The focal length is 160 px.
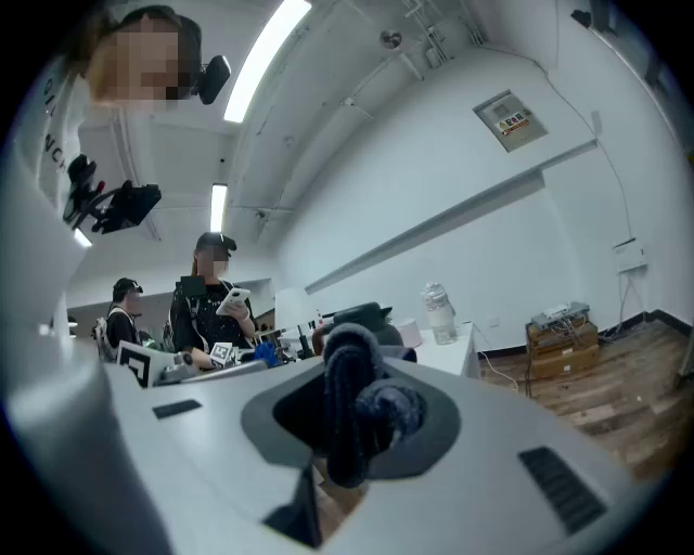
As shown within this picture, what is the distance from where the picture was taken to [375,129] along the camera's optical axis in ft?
5.698

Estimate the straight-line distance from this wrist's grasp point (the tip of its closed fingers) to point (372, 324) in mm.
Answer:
178

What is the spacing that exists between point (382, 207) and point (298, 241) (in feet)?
6.683

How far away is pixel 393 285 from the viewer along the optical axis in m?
2.035

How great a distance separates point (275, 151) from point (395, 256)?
247.4cm

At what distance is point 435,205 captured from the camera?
1454 millimetres

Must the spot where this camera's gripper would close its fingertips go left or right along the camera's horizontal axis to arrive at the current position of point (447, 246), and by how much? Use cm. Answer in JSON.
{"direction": "right", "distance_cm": 99.3}

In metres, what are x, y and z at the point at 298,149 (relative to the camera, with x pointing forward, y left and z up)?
(2.199, 0.857, 2.046)

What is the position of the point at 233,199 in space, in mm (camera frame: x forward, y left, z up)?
(2630, 2311, 1470)

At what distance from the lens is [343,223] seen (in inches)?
92.97

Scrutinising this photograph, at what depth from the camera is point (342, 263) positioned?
2.480m

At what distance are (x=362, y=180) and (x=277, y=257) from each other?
316.7 cm

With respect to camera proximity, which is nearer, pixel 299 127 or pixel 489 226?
pixel 489 226

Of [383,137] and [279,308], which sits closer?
[279,308]

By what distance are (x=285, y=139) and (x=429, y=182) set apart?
2.191m

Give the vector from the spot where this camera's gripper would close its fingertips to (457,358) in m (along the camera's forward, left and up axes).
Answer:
(0.253, -0.285, -0.168)

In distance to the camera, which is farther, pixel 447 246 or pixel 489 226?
pixel 447 246

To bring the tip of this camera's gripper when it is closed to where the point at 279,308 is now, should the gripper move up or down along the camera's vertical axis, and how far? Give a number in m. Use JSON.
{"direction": "down", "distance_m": 0.105}

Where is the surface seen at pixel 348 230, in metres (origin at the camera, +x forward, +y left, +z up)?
(2.305, 0.041, 0.642)

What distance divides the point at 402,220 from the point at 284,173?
2.344m

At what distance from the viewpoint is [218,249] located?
657 millimetres

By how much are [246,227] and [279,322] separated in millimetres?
3787

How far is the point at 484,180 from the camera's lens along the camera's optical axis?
1101 mm

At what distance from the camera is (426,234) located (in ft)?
5.460

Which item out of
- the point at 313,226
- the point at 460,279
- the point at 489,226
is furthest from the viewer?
the point at 313,226

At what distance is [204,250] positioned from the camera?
0.620 meters

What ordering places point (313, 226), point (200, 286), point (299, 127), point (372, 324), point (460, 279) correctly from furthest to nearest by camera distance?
1. point (313, 226)
2. point (299, 127)
3. point (460, 279)
4. point (200, 286)
5. point (372, 324)
